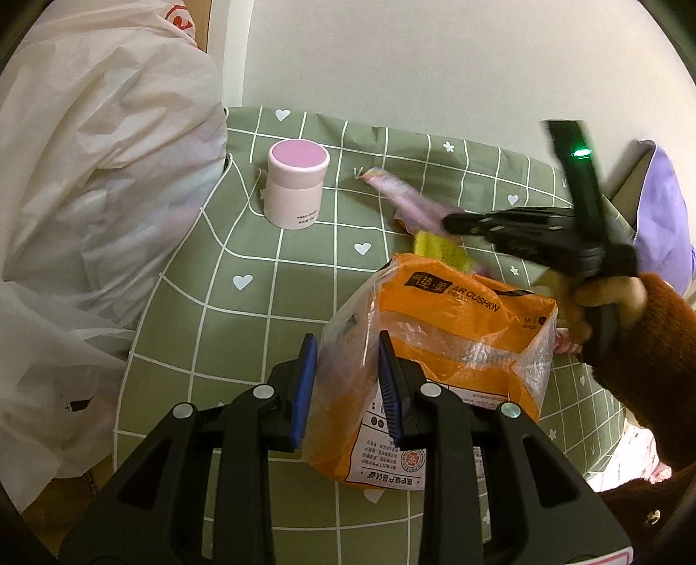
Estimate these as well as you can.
How far does the spot at pixel (522, 106) sit from the spot at pixel (276, 245)?
(A) 0.083 m
(B) 0.315 m
(C) 0.615 m
(D) 0.161 m
-> (B)
Which of the spot at pixel (412, 207) or the spot at pixel (215, 312) is the shorter distance from the camera?
(A) the spot at pixel (215, 312)
(B) the spot at pixel (412, 207)
-> (A)
Camera-to-spot at pixel (384, 260) range?
(A) 0.234 m
(B) 0.504 m
(C) 0.108 m
(D) 0.050 m
-> (A)
